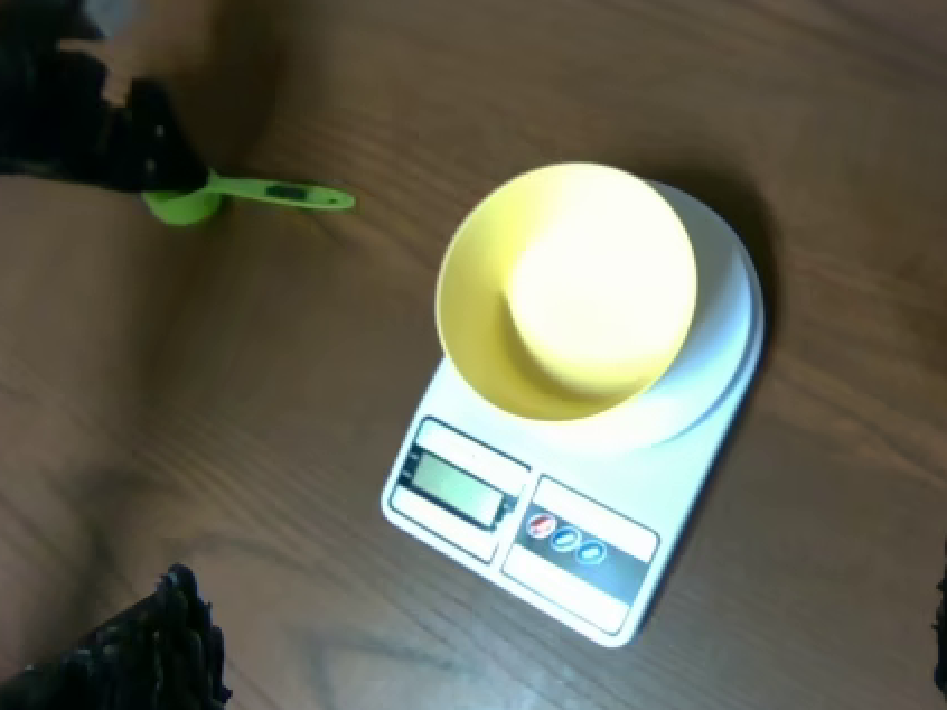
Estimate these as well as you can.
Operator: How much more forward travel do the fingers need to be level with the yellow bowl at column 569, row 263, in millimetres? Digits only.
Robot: 280
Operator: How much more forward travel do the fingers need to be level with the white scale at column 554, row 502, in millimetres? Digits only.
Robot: 231
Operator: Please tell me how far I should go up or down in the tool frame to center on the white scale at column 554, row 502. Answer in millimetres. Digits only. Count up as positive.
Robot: -144
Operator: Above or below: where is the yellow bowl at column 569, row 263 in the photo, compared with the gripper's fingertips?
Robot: Above
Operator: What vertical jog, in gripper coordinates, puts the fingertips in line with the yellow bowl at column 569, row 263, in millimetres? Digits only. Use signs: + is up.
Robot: -34
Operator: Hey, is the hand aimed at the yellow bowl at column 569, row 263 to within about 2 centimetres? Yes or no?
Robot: No
